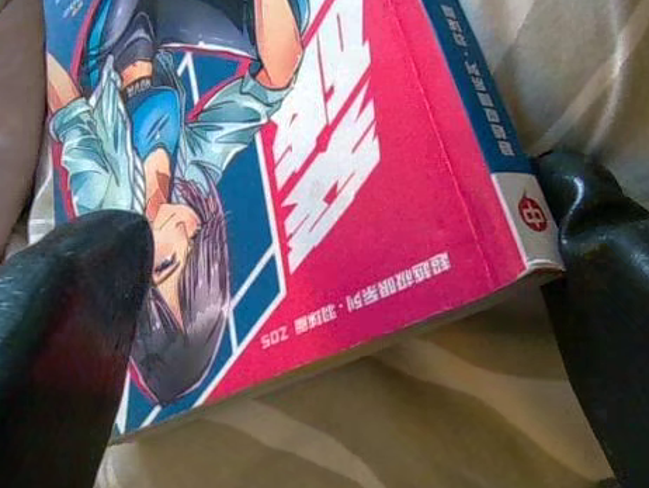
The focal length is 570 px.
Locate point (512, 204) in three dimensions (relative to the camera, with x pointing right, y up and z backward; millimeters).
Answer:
(28, 6, -84)

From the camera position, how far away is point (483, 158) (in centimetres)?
8.6

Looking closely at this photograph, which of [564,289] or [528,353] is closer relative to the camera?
[564,289]

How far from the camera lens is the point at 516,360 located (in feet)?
0.36

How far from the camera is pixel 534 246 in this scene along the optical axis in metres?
0.08

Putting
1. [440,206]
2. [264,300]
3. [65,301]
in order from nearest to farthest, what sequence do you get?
1. [65,301]
2. [440,206]
3. [264,300]

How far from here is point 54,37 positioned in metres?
0.22

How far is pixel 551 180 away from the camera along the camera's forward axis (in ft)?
0.29

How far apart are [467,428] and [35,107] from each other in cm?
22.9

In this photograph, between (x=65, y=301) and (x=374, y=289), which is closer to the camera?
(x=65, y=301)

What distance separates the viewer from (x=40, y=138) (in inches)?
9.95

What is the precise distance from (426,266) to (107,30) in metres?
0.16

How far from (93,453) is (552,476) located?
0.09 m

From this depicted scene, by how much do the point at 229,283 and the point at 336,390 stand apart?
0.117ft

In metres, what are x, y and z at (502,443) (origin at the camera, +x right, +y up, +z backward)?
(0.037, -0.042, -0.119)

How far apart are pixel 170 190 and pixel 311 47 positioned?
0.06 meters

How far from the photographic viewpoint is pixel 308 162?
0.392ft

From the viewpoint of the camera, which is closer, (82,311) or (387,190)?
(82,311)

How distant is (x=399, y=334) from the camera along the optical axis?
0.10 meters

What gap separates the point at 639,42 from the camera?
83 millimetres

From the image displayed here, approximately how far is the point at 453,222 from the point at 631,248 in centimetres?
2.6

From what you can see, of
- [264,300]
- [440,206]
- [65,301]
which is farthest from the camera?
[264,300]

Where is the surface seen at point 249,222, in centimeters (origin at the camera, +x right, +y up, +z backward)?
(-1.8, 0.5, -13.4)
